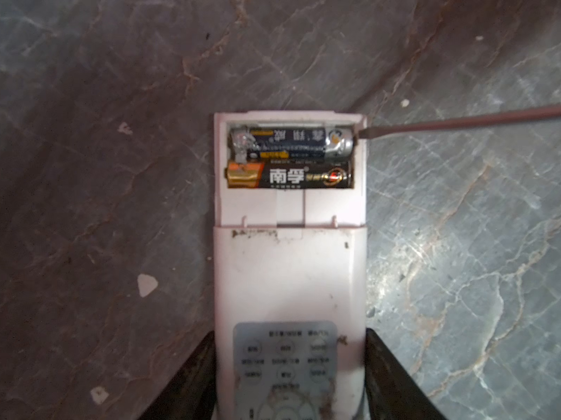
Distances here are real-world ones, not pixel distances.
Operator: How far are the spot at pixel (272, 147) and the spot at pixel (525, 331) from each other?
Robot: 0.126 m.
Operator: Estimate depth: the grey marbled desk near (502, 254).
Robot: 0.094 m.
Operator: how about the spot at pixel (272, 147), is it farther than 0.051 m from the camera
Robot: Yes.
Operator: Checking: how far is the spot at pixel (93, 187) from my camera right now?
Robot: 0.098 m.
